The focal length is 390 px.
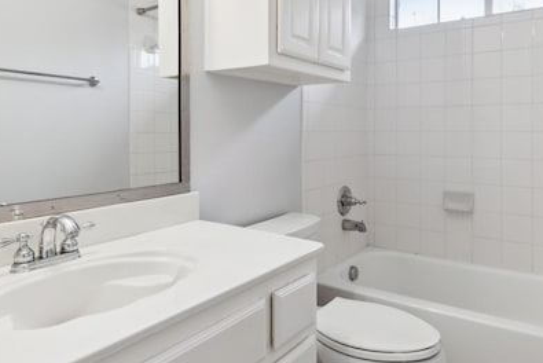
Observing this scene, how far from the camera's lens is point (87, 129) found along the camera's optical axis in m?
1.16

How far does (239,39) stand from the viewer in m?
1.34

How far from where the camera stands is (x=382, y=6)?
7.98ft

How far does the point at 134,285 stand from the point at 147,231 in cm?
31

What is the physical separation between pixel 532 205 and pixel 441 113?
705mm

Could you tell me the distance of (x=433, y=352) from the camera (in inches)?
53.2

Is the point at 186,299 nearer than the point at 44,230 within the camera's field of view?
Yes

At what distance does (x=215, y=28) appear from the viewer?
4.57 ft

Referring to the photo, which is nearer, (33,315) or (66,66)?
(33,315)

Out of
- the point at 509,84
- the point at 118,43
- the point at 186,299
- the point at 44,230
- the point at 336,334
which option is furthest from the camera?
the point at 509,84

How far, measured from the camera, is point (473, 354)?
66.7 inches

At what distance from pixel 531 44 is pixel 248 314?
6.89 ft

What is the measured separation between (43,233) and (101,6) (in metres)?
0.66

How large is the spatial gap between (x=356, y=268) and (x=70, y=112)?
5.70 ft

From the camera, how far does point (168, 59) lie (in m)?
1.34

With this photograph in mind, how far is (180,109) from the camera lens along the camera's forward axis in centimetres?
137

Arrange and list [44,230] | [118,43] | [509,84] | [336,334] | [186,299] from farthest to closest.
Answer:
[509,84] > [336,334] > [118,43] > [44,230] > [186,299]

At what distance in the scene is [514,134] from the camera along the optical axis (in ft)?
6.85

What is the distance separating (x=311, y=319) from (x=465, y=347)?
1.02 meters

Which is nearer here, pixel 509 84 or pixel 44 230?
pixel 44 230

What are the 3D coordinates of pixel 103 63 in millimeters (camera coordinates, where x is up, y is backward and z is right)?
(353, -1177, -495)

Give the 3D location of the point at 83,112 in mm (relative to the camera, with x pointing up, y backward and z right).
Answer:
(202, -1146, -532)

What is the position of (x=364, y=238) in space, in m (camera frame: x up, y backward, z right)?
(-0.37, -2.62, 0.62)
